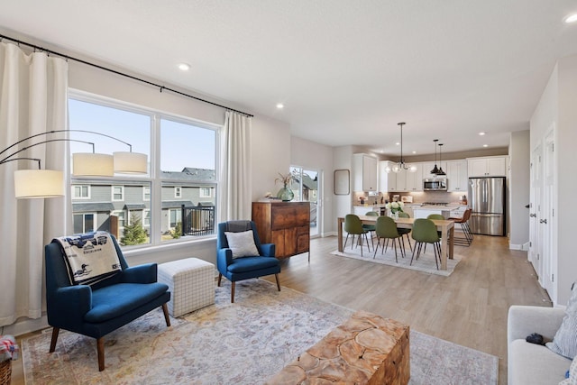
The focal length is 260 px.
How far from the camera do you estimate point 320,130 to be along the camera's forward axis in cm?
619

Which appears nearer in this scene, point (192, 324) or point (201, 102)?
point (192, 324)

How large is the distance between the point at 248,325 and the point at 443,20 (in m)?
3.32

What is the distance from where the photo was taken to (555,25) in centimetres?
228

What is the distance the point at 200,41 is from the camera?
2578mm

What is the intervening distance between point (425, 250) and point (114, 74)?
21.2ft

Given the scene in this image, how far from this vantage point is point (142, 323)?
269 cm

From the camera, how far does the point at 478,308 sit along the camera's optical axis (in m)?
3.03

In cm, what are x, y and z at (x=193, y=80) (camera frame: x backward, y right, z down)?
(-353, -129, -151)

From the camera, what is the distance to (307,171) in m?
7.52

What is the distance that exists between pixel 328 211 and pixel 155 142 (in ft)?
18.5

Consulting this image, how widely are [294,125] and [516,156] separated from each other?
16.8ft

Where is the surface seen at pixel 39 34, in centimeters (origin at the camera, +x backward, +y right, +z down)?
(-252, -241, -153)

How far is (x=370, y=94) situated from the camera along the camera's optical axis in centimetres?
389

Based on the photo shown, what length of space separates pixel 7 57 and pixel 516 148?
858 cm

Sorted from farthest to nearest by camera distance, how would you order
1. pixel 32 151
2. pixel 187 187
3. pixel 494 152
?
pixel 494 152 > pixel 187 187 > pixel 32 151

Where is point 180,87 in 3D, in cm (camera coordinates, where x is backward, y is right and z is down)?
(-378, -156, -151)

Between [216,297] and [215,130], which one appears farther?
[215,130]

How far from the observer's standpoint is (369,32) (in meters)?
2.38

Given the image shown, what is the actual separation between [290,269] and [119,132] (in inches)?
130

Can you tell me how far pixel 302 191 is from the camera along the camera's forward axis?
289 inches

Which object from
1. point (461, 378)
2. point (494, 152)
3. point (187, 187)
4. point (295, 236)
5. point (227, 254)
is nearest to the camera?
point (461, 378)

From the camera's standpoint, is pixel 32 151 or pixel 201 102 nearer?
pixel 32 151
